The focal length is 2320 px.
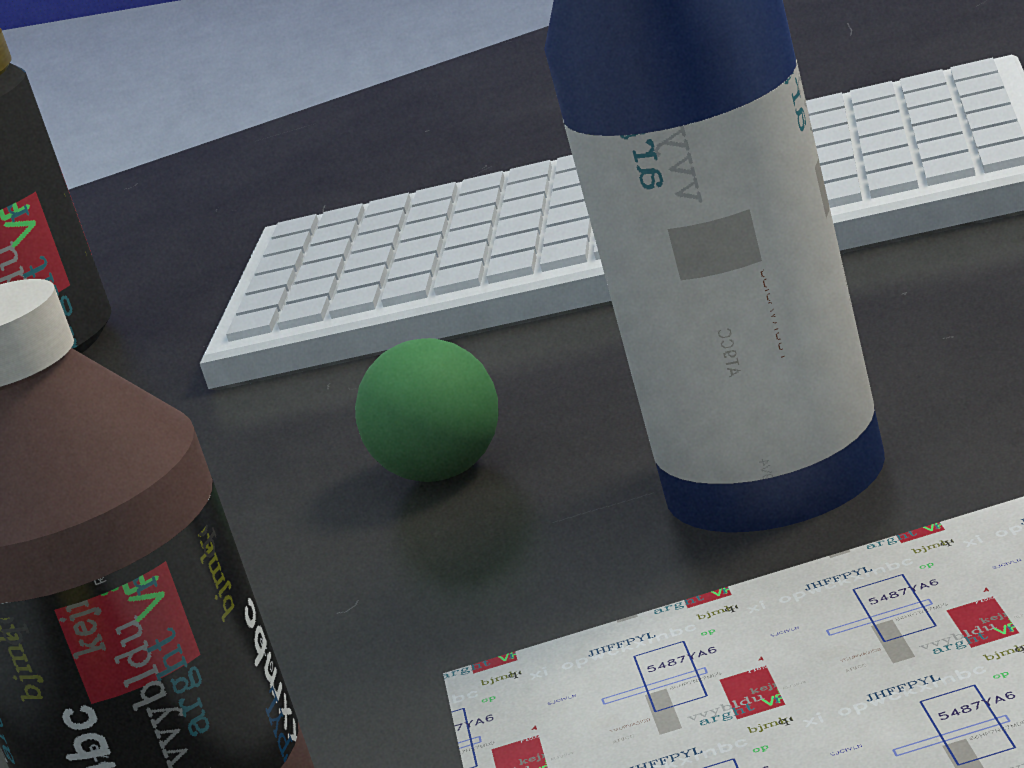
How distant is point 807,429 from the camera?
23.84 inches

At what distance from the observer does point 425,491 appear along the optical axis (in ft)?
2.275

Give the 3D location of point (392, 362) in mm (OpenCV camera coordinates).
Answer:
(-35, -6, 680)

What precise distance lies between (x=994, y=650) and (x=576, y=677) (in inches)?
4.06

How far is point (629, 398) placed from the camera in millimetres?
715

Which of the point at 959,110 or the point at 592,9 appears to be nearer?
the point at 592,9

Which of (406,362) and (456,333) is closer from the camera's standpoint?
(406,362)

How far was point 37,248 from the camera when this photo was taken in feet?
2.824

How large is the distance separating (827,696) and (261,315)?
343 mm

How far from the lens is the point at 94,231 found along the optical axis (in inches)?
40.57

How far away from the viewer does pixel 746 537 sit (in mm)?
615

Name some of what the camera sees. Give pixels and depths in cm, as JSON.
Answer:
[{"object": "ball", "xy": [426, 410], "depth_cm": 67.2}]

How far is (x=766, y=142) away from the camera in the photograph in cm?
57.8

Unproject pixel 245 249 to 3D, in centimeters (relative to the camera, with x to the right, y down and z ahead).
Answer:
(-10.9, -5.5, 95.0)

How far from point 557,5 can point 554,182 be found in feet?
0.938

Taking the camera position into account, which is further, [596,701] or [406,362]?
[406,362]

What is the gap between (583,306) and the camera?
2.588 feet

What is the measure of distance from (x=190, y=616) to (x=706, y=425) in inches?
6.21
